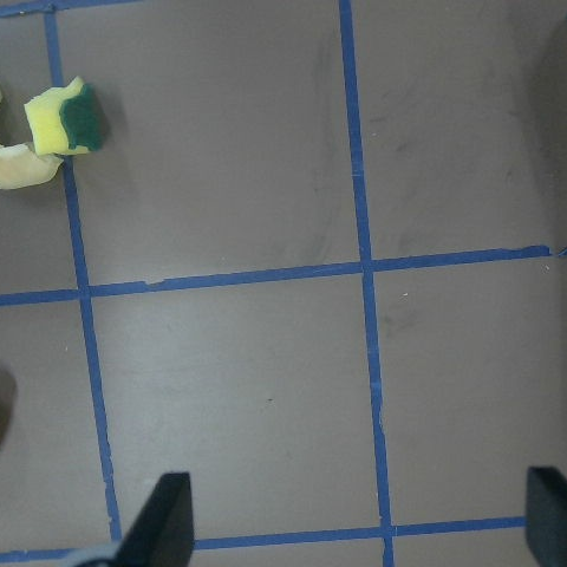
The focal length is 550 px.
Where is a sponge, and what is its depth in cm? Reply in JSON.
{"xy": [65, 115], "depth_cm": 40.8}
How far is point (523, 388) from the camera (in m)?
0.474
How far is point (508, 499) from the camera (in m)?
0.485
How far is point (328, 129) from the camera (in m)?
0.453
